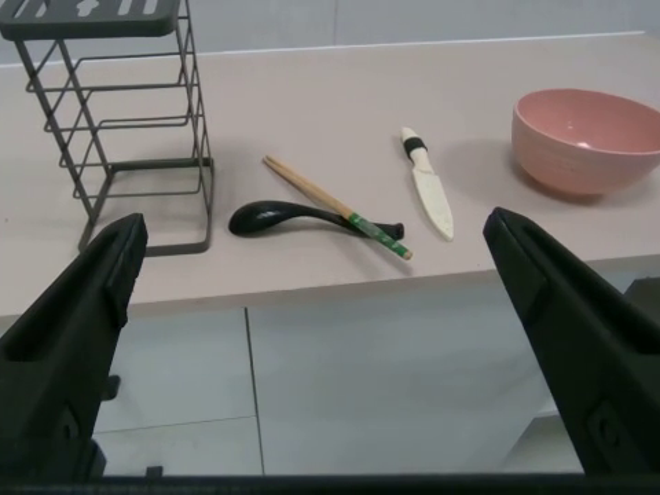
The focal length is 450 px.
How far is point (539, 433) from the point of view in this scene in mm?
966

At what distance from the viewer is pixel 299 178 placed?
0.479m

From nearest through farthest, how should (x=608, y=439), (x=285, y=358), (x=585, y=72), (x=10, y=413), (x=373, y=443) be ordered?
(x=10, y=413), (x=608, y=439), (x=285, y=358), (x=373, y=443), (x=585, y=72)

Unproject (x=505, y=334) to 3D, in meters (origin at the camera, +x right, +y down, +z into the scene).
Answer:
(0.185, 0.094, 0.493)

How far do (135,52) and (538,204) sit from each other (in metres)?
0.704

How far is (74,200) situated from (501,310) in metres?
0.451

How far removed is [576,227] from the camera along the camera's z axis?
0.453 meters

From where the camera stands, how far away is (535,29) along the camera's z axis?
0.902m

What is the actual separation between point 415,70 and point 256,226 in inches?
19.47

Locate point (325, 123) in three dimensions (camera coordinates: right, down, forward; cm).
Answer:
(-0.8, -16.6, 60.1)

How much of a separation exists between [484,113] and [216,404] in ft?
1.716

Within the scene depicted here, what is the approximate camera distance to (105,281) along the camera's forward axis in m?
0.096

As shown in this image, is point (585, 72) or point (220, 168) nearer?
point (220, 168)

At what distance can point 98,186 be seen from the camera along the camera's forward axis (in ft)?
1.512

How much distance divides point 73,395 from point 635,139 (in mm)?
582

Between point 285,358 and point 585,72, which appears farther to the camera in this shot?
point 585,72

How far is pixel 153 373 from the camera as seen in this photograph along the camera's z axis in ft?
1.423

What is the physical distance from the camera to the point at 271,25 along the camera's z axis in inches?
31.14

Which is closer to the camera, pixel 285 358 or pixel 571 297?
pixel 571 297

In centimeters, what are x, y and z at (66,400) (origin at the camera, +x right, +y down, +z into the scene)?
(-4.7, 2.8, 7.5)

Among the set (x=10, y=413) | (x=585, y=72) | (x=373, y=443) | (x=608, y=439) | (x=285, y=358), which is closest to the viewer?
(x=10, y=413)

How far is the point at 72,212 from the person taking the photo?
432mm

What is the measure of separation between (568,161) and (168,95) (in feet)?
1.769
